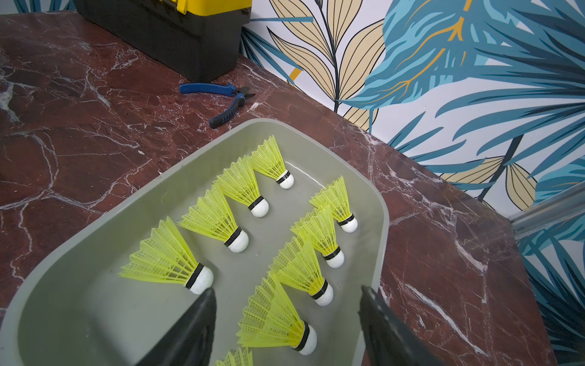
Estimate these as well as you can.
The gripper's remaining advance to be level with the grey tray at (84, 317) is 5.0 cm.
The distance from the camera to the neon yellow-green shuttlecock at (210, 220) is 23.4 cm.
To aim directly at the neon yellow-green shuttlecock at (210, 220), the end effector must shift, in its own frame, down.
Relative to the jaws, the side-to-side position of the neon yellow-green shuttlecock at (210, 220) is 9.0 cm left.
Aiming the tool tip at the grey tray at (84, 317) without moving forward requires 18.4 cm left and 9.7 cm down.
